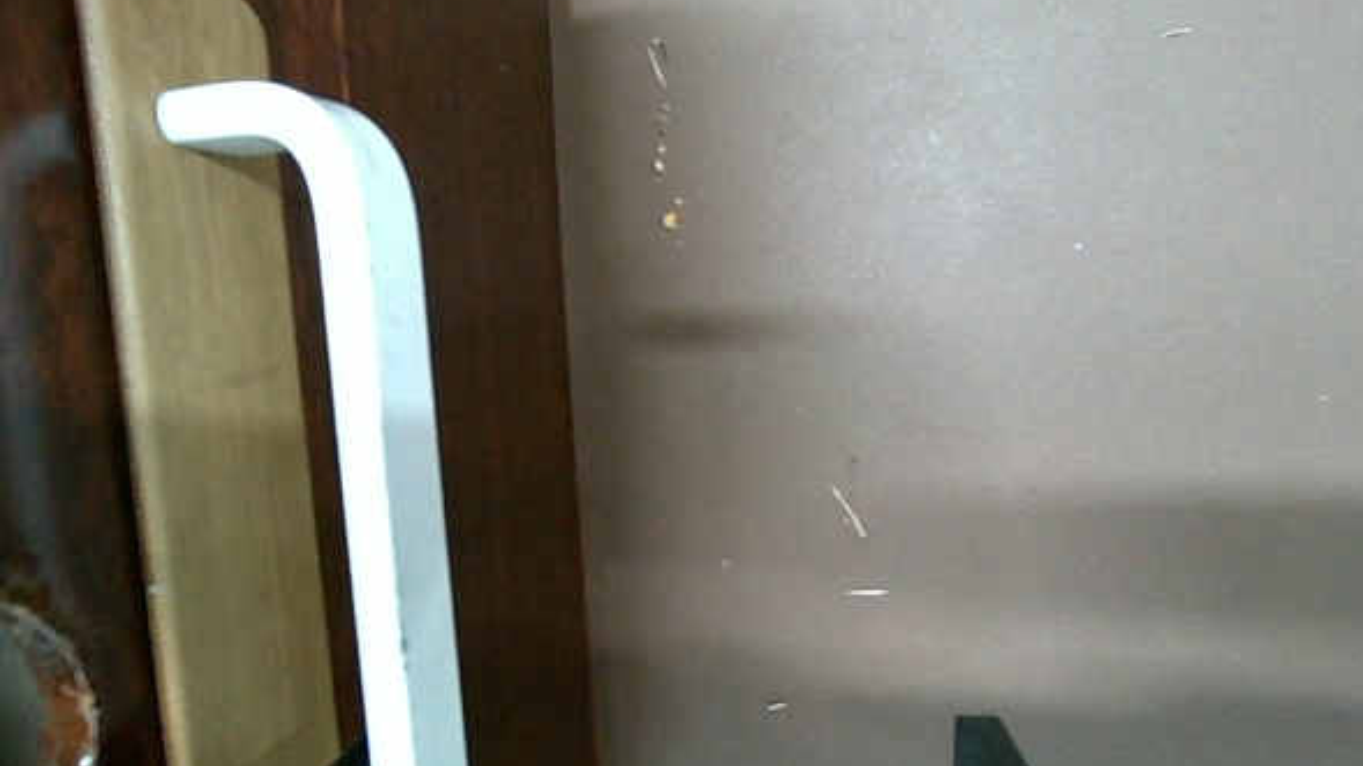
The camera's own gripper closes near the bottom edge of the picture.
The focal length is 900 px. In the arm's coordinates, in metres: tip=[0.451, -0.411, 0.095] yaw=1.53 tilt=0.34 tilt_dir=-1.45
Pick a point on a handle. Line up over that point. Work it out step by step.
Handle: at (341, 151)
Spot straight below the gripper: (828, 566)
Offset right in the picture ~ -0.030 m
Offset up in the picture ~ 0.101 m
Picture right, in the arm's axes = (cos(yaw), sin(yaw)) = (cos(1.53), sin(1.53)) = (0.041, 0.999)
Picture up, in the arm's axes = (-sin(yaw), cos(yaw)) = (-0.999, 0.041)
Move = offset right * picture right + offset up * picture up = -0.030 * (0.041, 0.999) + 0.101 * (-0.999, 0.041) = (-0.102, -0.026) m
Goal = tip + move = (0.451, -0.411) + (-0.102, -0.026) = (0.349, -0.437) m
Distance to move = sqrt((-0.102)**2 + (-0.026)**2) = 0.105 m
Lined up before the move (within 0.02 m)? 0.105 >= 0.02, so no
